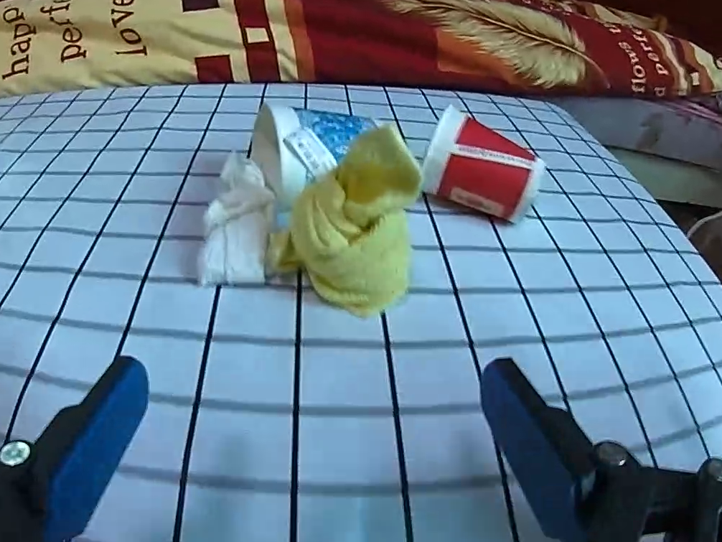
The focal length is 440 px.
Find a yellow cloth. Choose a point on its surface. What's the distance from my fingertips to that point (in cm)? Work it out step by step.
Where the fingertips would meet: pixel (308, 355), depth ≈ 13.1 cm
Yellow cloth: pixel (349, 235), depth ≈ 20.7 cm
Ahead = object depth - fingertip depth = 20.7 - 13.1 = 7.6 cm
Right of the fingertips ≈ 1.9 cm
Down from the fingertips ≈ -3.8 cm
Total distance = √(ahead² + right² + down²) = √(7.6² + 1.9² + (-3.8)²) = 8.7 cm
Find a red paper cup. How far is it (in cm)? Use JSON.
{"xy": [472, 167], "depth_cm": 27.2}
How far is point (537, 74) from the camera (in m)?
0.504
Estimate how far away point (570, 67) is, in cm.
50.6
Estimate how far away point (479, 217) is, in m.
0.302
